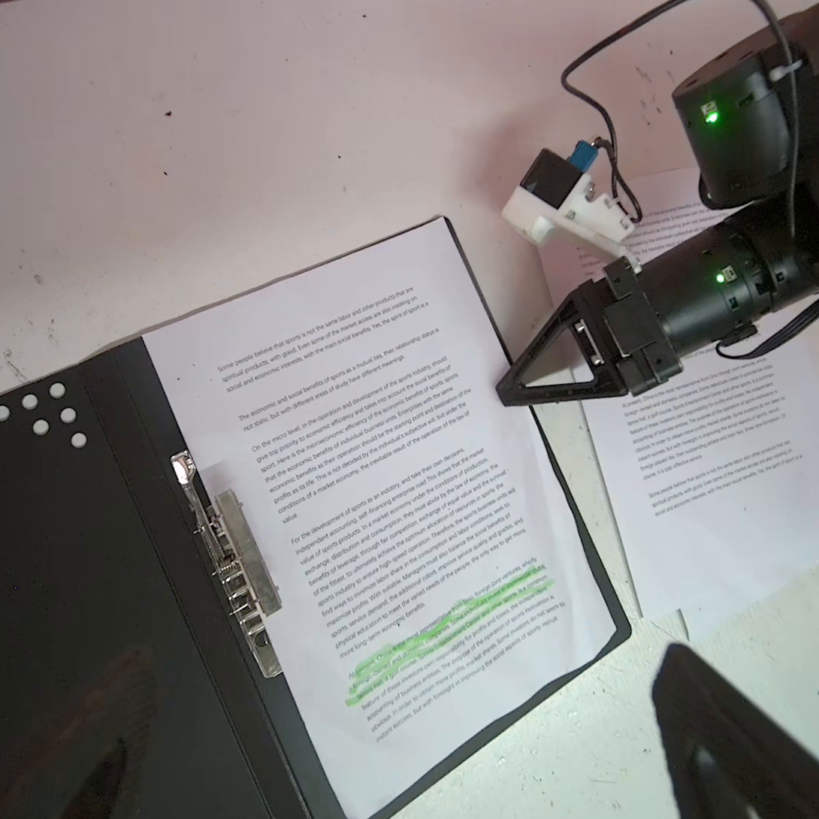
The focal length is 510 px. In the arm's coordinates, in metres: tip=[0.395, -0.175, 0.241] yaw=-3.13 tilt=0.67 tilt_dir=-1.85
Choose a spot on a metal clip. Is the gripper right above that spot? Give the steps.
Metal clip: at (239, 569)
Where the gripper would land: (309, 550)
Offset right in the image: about -0.040 m
Offset up in the image: about -0.009 m
Image right, in the arm's axes = (cos(yaw), sin(yaw)) = (cos(-3.13), sin(-3.13)) = (-1.000, -0.012)
Image up, in the arm's axes = (-sin(yaw), cos(yaw)) = (0.012, -1.000)
Move = offset right * image right + offset up * image up = -0.040 * (-1.000, -0.012) + (-0.009) * (0.012, -1.000) = (0.040, 0.009) m
New position = tip + move = (0.395, -0.175) + (0.040, 0.009) = (0.435, -0.166) m
Distance to move = sqrt(0.040^2 + 0.009^2) = 0.041 m
Lined up (within 0.02 m)? 0.041 >= 0.02, so no
